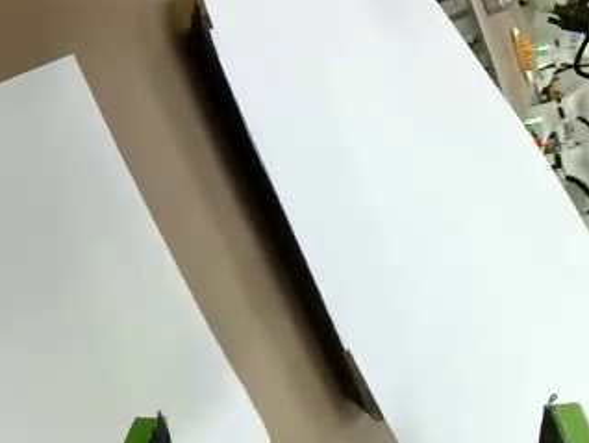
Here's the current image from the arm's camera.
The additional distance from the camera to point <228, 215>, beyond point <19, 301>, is 176 mm.
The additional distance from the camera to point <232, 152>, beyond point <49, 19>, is 141 mm.
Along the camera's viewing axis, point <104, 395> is 350 mm out.
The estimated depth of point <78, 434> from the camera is 327 mm.
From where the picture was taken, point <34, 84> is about 355 mm away.
